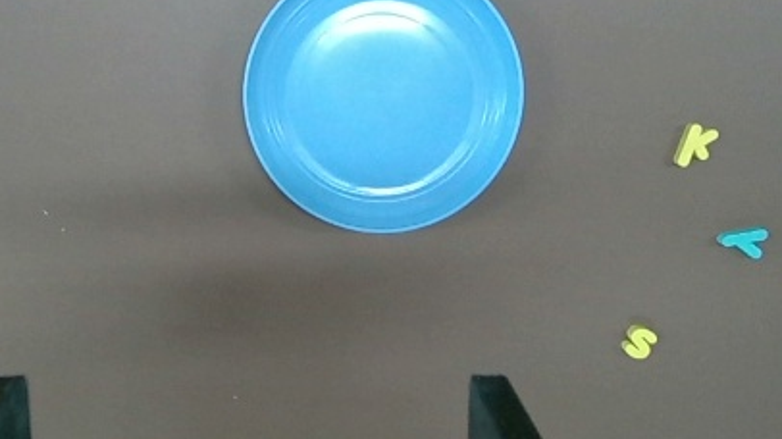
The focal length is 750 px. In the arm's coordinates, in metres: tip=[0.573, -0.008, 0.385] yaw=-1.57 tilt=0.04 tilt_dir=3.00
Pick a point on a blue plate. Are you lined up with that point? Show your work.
Blue plate: at (384, 74)
Going straight down, the gripper lands at: (287, 128)
Gap right in the picture ≈ 0.071 m
Gap up in the picture ≈ 0.038 m
Picture right, in the arm's axes = (cos(yaw), sin(yaw)) = (cos(-1.57), sin(-1.57)) = (0.001, -1.000)
Picture up, in the arm's axes = (-sin(yaw), cos(yaw)) = (1.000, 0.001)
Move = gap right × picture right + gap up × picture up = 0.071 × (0.001, -1.000) + 0.038 × (1.000, 0.001) = (0.038, -0.071) m
New position = tip + move = (0.573, -0.008) + (0.038, -0.071) = (0.611, -0.079) m
Distance to move = √(0.038² + (-0.071)²) = 0.081 m
Lined up (within 0.02 m)? 0.081 ≥ 0.02, so no
